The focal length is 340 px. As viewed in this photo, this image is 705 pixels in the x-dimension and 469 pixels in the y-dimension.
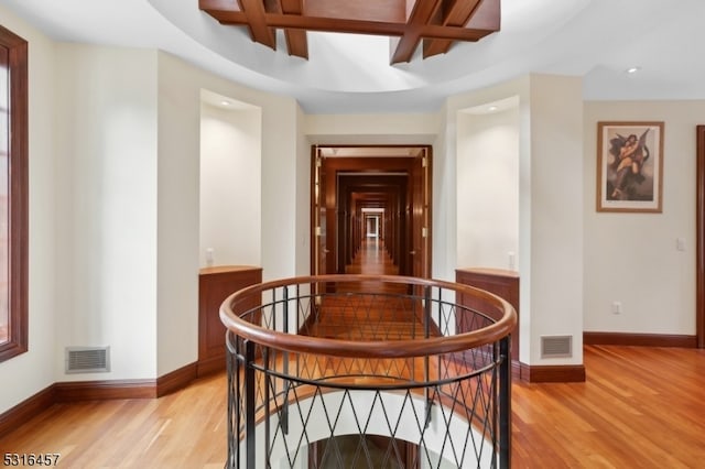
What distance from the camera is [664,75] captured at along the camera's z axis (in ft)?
10.4

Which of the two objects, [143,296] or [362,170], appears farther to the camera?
[362,170]

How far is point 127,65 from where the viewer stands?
8.50 ft

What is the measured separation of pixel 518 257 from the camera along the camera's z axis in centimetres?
326

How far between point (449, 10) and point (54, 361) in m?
3.78

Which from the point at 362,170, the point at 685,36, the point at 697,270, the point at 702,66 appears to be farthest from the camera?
the point at 362,170

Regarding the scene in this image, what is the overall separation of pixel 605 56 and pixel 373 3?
194 centimetres

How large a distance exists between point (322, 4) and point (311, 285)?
3004mm

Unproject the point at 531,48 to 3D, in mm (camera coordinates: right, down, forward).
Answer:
(1308, -1356, 2508)

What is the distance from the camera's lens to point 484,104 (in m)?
3.26

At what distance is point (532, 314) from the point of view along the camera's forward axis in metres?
2.98

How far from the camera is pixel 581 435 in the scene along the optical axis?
2.25 m

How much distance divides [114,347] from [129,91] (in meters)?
1.94

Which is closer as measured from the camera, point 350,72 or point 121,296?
point 121,296

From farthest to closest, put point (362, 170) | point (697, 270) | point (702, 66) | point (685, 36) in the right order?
point (362, 170), point (697, 270), point (702, 66), point (685, 36)

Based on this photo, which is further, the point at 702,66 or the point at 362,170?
the point at 362,170

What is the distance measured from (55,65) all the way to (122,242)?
1.38 metres

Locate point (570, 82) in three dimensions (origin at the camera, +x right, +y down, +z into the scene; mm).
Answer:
(1890, -1325, 2982)

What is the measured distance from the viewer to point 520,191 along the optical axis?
3055 millimetres

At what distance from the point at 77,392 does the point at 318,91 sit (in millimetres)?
3176

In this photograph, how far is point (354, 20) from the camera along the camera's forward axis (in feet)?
7.73

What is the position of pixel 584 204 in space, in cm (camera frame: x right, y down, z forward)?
(251, -33, 372)

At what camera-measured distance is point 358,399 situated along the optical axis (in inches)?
117
